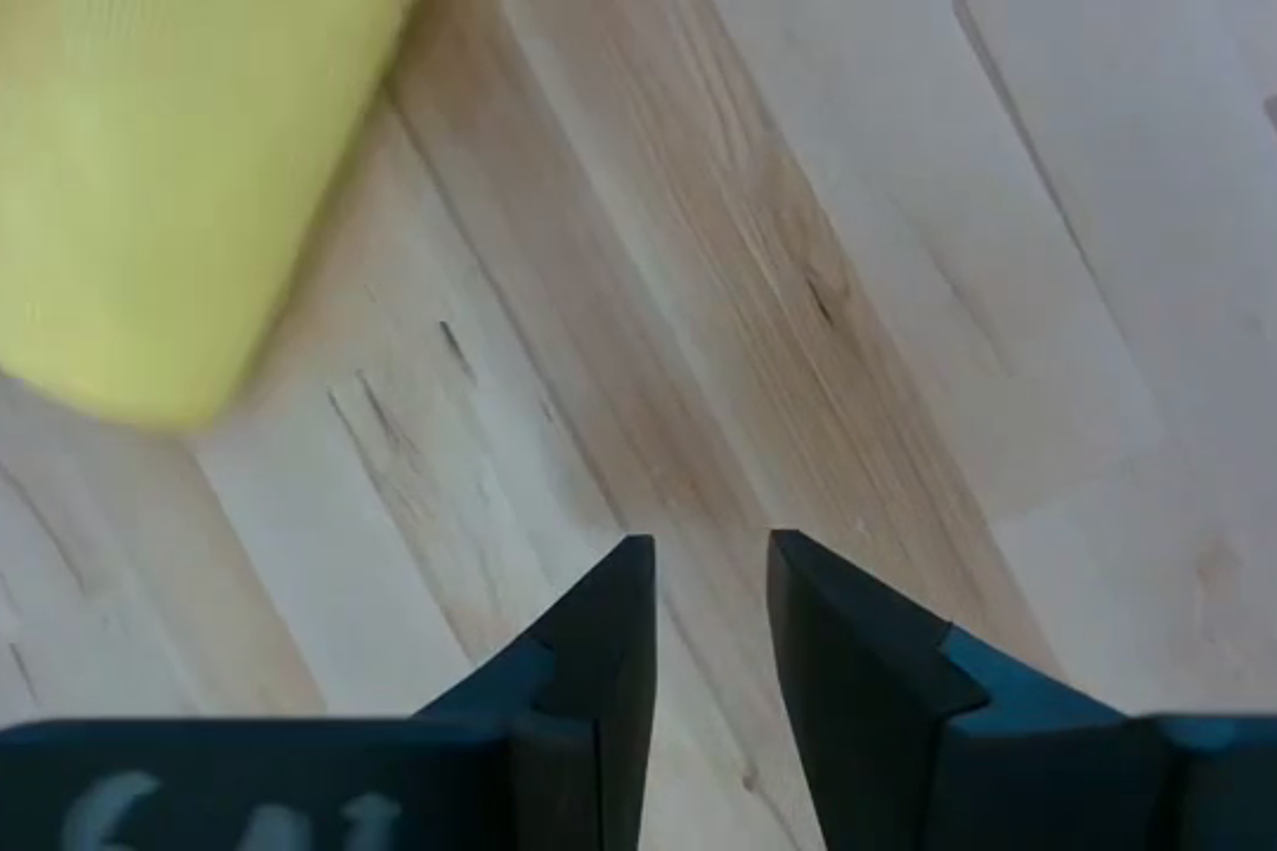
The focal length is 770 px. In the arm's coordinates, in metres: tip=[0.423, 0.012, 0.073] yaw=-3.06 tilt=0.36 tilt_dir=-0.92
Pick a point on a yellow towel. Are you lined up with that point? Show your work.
Yellow towel: pixel (95, 296)
Spot straight below the gripper: (744, 499)
Offset right in the picture ≈ -0.152 m
Offset up in the picture ≈ 0.051 m
Picture right, in the arm's axes = (cos(yaw), sin(yaw)) = (cos(-3.06), sin(-3.06)) = (-0.997, -0.082)
Picture up, in the arm's axes = (-sin(yaw), cos(yaw)) = (0.082, -0.997)
Move = offset right * picture right + offset up * picture up = -0.152 * (-0.997, -0.082) + 0.051 * (0.082, -0.997) = (0.156, -0.038) m
Goal = tip + move = (0.423, 0.012) + (0.156, -0.038) = (0.579, -0.026) m
Distance to move = sqrt(0.156^2 + (-0.038)^2) = 0.161 m
Lined up (within 0.02 m)? 0.161 >= 0.02, so no
